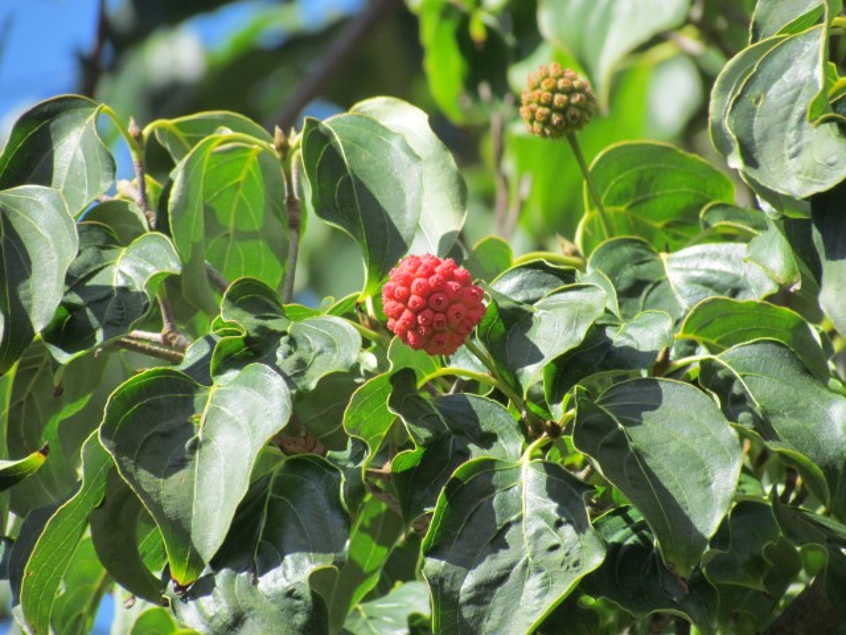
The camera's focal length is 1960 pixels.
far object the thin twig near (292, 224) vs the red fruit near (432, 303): The thin twig
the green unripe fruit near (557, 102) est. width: 2cm
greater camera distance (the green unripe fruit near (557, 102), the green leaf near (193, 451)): The green unripe fruit
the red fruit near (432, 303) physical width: 2cm
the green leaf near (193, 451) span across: 4cm
